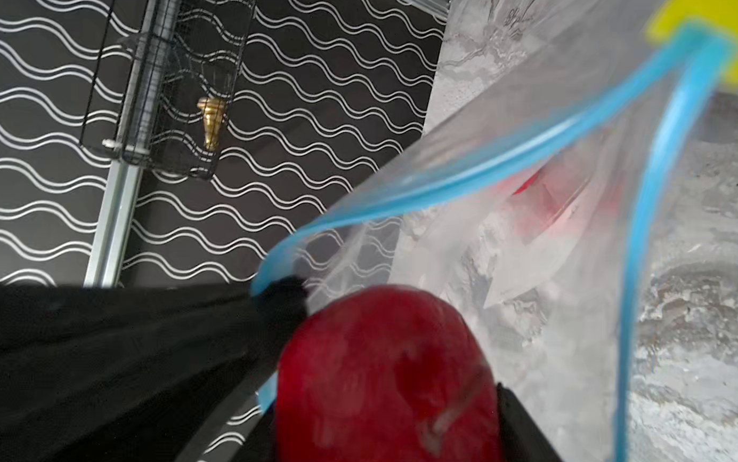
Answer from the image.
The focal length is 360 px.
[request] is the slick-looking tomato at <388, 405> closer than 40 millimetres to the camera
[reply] No.
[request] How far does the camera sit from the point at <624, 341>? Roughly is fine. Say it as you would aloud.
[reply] Two hundred twenty-three millimetres.
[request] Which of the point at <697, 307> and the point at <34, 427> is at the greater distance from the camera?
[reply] The point at <697, 307>.
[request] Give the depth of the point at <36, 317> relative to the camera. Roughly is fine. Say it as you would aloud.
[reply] Seventy-seven millimetres.
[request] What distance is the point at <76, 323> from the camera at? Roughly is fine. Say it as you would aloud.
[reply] Seventy-nine millimetres.
